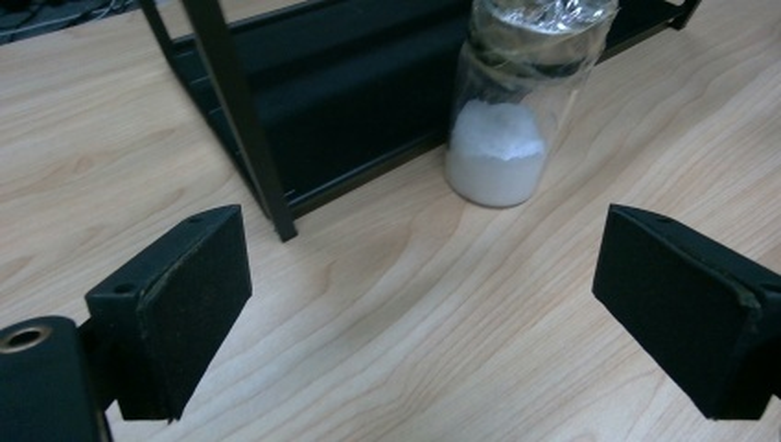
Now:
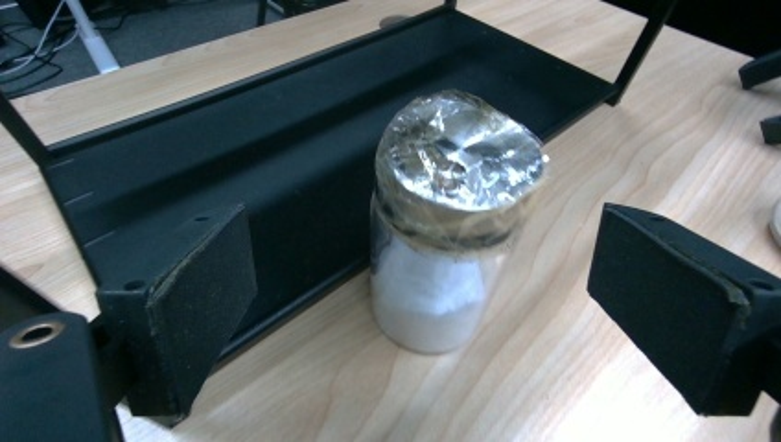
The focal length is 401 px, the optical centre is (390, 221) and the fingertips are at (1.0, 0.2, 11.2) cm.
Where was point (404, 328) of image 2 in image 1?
[473, 178]
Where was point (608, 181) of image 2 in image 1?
[666, 92]
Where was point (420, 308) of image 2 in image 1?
[491, 152]
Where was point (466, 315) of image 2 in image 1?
[530, 165]
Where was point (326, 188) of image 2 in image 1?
[405, 83]
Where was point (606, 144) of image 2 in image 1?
[668, 61]
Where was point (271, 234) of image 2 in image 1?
[359, 111]
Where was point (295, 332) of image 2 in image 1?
[380, 186]
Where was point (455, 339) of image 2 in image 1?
[517, 193]
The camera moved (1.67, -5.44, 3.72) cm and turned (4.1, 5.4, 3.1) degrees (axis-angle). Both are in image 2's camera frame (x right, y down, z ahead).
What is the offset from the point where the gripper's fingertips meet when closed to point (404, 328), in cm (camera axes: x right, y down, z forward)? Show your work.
Same point in image 1: (473, 178)
Lens distortion: small
With the camera's turn undone = (473, 178) rotated by (-4.1, -5.4, -3.1) degrees = (432, 204)
Parallax in y = 204 − 328 = -124 px
Pixels from centre = 204 − 221 = -17 px
Depth = (focal length × move down − pixels from centre × move ahead) ÷ parallax = (401 × (-5.44) − (-17) × 3.72) ÷ (-124) = (-2181.44 − (-63.24)) ÷ (-124) = -2118.2 ÷ (-124) = 17.1 cm
Right of the camera = (x − centre x) × depth ÷ focal length = (404 − 390) × 17.1 ÷ 401 = 0.6 cm
Down from the camera = (y − centre y) × depth ÷ focal length = (328 − 221) × 17.1 ÷ 401 = 4.6 cm
Offset = (right, down, depth) − fingertips = (0.6, 4.6, 17.1) − (1.0, 0.2, 11.2) = (-0.4, 4.4, 5.9) cm
Between the fingers? no
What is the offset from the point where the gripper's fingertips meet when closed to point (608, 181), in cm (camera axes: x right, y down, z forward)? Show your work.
Same point in image 1: (666, 92)
Lens distortion: small
With the camera's turn undone = (666, 92) rotated by (-4.1, -5.4, -3.1) degrees = (603, 117)
Parallax in y = 117 − 181 = -64 px
Pixels from centre = 117 − 221 = -104 px
Depth = (focal length × move down − pixels from centre × move ahead) ÷ parallax = (401 × (-5.44) − (-104) × 3.72) ÷ (-64) = (-2181.44 − (-386.88)) ÷ (-64) = -1794.56 ÷ (-64) = 28.0 cm
Right of the camera = (x − centre x) × depth ÷ focal length = (608 − 390) × 28.0 ÷ 401 = 15.2 cm
Down from the camera = (y − centre y) × depth ÷ focal length = (181 − 221) × 28.0 ÷ 401 = -2.8 cm
Offset = (right, down, depth) − fingertips = (15.2, -2.8, 28.0) − (1.0, 0.2, 11.2) = (14.2, -3.0, 16.8) cm
Between the fingers? no
